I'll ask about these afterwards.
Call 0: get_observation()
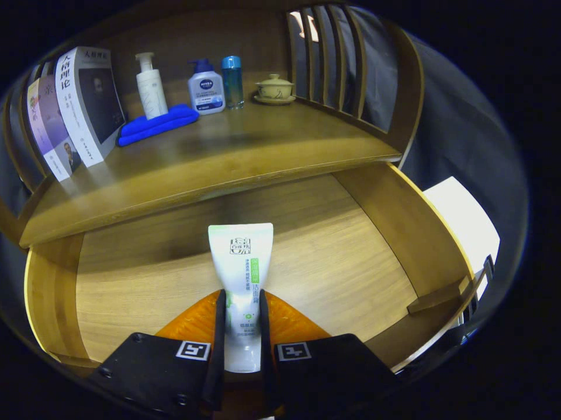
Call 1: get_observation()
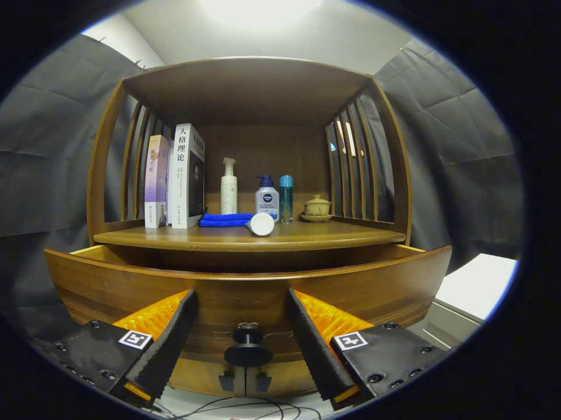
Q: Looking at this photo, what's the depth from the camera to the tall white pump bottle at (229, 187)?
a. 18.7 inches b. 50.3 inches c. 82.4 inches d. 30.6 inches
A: a.
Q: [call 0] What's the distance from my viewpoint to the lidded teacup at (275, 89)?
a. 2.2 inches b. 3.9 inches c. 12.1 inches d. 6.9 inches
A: c.
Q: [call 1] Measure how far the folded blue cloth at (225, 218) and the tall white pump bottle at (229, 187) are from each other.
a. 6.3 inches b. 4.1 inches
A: b.
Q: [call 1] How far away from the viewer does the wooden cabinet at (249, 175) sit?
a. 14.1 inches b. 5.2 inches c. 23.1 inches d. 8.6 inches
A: c.
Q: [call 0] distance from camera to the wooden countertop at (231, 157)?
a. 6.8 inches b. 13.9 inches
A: a.
